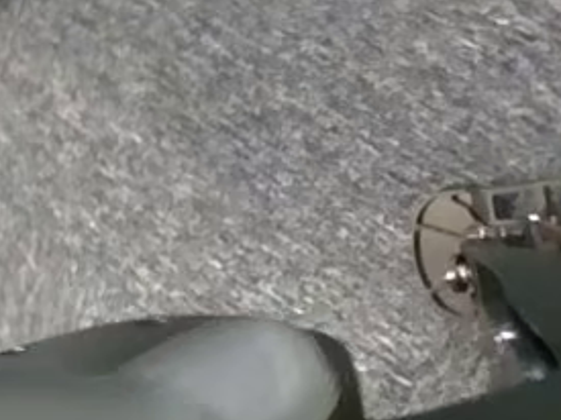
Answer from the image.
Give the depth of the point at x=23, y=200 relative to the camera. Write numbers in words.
eighty-nine centimetres
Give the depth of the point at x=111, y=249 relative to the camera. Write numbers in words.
eighty-five centimetres
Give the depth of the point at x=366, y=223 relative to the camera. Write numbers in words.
seventy-two centimetres
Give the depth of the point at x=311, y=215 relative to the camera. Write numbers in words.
seventy-five centimetres
